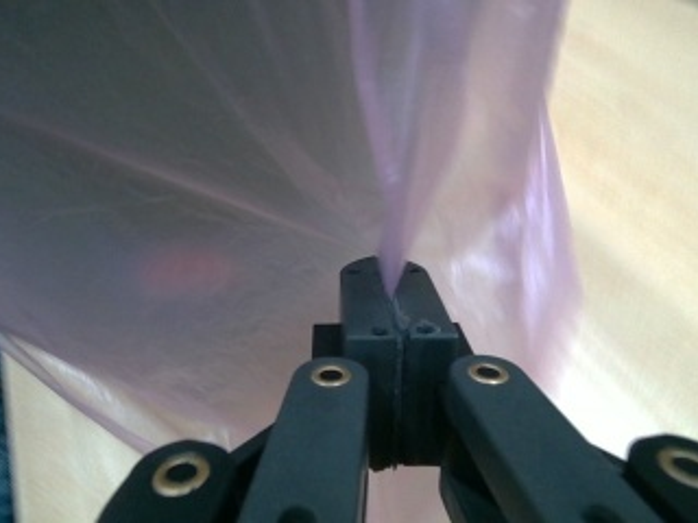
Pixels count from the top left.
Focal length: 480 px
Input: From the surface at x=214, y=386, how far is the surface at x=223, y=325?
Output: 32 mm
